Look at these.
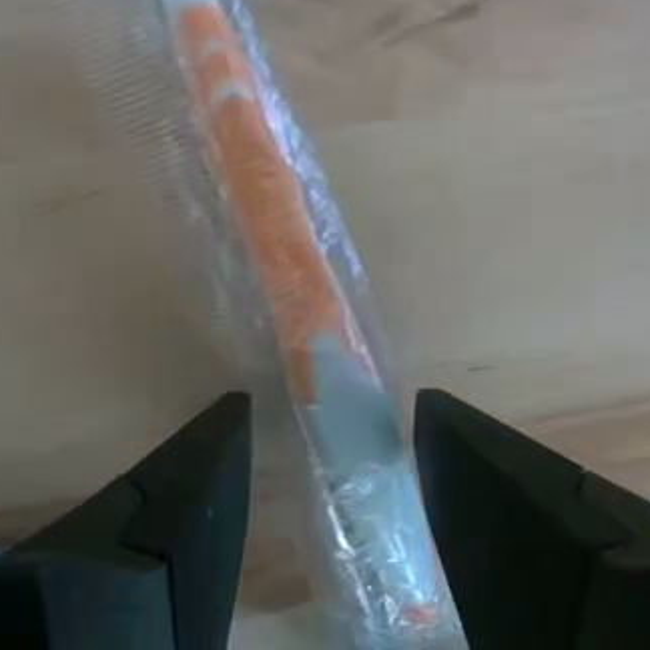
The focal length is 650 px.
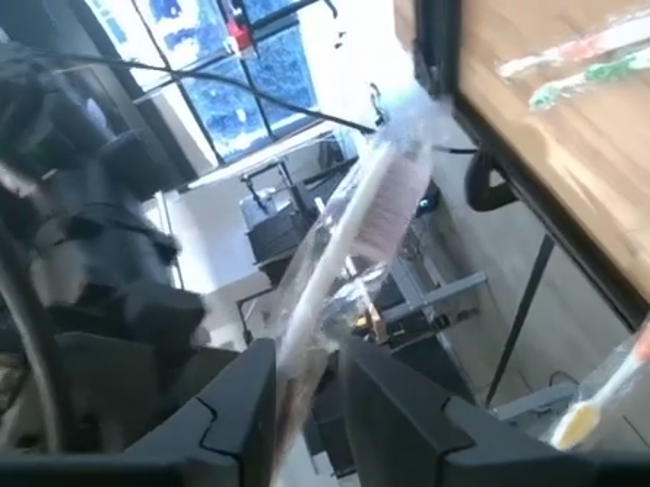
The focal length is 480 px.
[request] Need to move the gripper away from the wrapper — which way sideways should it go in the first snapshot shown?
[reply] right
